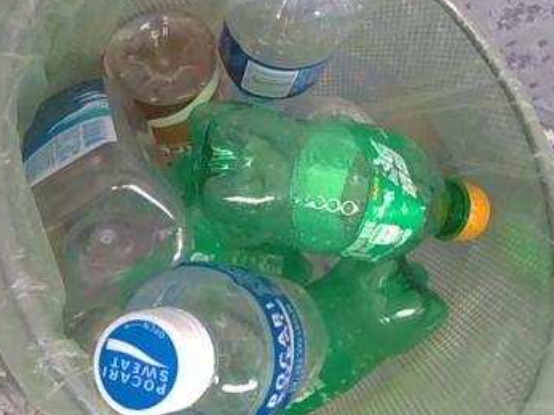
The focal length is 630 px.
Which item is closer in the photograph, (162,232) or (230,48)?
(162,232)

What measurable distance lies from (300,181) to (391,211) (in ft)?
0.14

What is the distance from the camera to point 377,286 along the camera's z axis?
0.32 m

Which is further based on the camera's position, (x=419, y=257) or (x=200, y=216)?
(x=419, y=257)

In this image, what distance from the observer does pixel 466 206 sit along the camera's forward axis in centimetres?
31.8

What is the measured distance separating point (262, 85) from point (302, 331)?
0.402 feet

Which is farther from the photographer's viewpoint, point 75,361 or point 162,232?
point 162,232

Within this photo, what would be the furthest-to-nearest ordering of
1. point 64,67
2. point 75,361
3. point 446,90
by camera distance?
1. point 446,90
2. point 64,67
3. point 75,361

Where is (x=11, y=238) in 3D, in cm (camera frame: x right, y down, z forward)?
(-7.8, 0.9, 18.0)

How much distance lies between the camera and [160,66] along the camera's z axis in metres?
0.31

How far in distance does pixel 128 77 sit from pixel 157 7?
3.7cm

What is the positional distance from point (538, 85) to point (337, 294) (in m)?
0.59

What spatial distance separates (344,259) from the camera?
0.34m

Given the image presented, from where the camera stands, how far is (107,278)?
8.41 inches

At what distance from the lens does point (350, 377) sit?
341 millimetres

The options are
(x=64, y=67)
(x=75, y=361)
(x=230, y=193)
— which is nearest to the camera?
(x=75, y=361)

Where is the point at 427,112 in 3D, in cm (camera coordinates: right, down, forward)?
(8.4, -5.3, 35.4)

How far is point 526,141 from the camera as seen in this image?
319 mm

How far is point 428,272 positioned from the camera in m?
0.35

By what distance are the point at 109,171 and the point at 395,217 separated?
12.8 cm

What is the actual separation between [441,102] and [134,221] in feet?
0.67

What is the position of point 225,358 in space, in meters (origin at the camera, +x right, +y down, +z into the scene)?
(-0.016, 0.048, 0.201)

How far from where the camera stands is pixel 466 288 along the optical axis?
335mm
